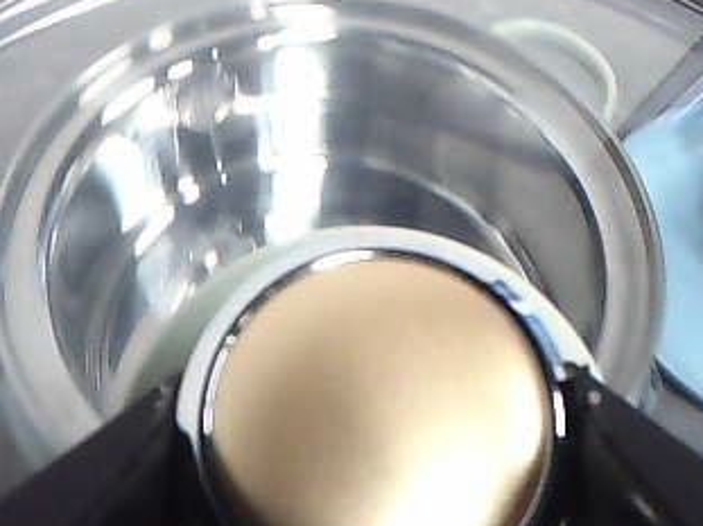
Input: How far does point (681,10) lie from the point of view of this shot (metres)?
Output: roughly 0.195 metres
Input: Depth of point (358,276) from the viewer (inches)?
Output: roughly 4.6 inches
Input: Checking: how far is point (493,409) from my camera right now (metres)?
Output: roughly 0.110 metres
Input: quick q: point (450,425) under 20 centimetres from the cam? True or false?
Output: true
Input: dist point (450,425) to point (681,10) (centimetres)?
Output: roughly 12.1 centimetres
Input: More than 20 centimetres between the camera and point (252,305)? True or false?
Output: false
